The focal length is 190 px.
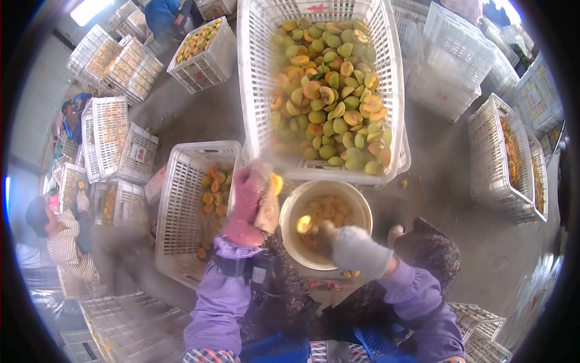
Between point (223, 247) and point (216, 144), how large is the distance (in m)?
0.433

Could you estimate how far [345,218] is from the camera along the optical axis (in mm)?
661

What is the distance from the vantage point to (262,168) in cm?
27.0

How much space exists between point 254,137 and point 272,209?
23.1 cm

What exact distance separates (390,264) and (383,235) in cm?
61.8

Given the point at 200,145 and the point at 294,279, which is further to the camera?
the point at 200,145

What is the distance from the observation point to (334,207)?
0.675 m

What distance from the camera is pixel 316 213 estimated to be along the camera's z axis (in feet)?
2.271

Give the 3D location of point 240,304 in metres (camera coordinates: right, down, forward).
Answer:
(-0.089, 0.216, 0.274)

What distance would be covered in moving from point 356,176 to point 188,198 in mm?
688

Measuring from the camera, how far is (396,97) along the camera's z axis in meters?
0.328

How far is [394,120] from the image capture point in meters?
0.358

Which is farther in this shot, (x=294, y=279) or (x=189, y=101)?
(x=189, y=101)

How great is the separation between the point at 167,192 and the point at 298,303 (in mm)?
608

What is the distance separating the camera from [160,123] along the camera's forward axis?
1.042m

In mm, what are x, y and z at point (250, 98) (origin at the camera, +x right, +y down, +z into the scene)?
(-93, -202, 399)

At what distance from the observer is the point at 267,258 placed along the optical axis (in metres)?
0.273

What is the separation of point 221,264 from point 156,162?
1.133 metres

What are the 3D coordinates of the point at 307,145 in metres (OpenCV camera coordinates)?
(0.054, -0.118, 0.553)

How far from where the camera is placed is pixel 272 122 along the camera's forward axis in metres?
0.518

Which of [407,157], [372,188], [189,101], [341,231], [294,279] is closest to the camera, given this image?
[341,231]

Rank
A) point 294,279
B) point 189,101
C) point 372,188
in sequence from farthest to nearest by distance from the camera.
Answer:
point 189,101 → point 372,188 → point 294,279
